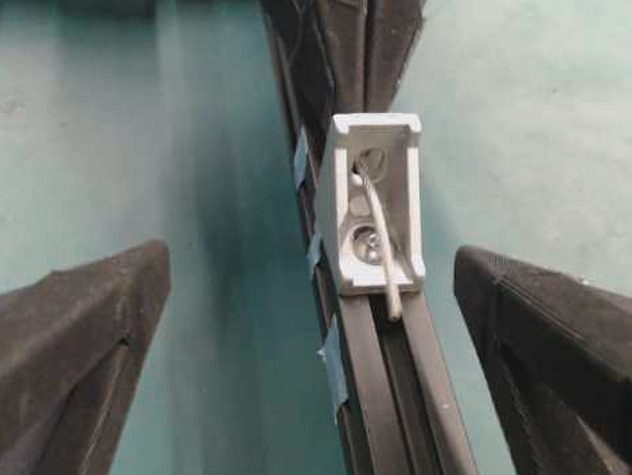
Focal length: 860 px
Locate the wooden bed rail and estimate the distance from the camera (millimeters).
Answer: Not visible.
